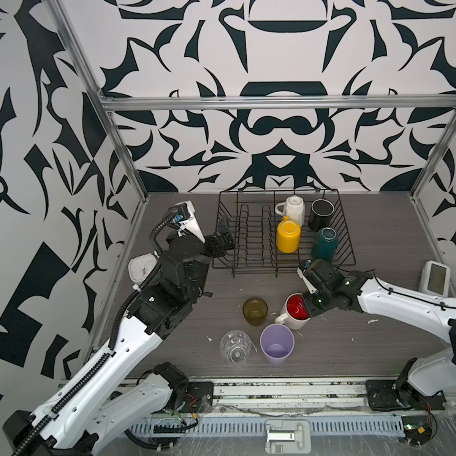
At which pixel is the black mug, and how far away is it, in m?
(322, 210), 1.018 m
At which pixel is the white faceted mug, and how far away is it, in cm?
(294, 206), 101.2 cm
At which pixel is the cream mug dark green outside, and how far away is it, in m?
(326, 238), 0.921 m
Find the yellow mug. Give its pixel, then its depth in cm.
(288, 230), 95.8 cm
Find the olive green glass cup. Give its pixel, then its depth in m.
(255, 310), 0.895 m
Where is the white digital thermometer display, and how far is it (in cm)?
(432, 276), 93.3 cm
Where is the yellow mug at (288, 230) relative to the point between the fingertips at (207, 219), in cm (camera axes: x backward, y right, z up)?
-26.4, 21.6, -3.4
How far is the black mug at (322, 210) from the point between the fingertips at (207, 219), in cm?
47.0
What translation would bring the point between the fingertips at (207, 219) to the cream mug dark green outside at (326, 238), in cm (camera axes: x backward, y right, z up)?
-22.7, 33.4, -5.7
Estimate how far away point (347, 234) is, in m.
0.96
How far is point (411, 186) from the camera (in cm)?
126.2
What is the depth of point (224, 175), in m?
1.21
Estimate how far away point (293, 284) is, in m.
0.97
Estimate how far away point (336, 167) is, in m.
1.18
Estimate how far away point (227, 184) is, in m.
1.25
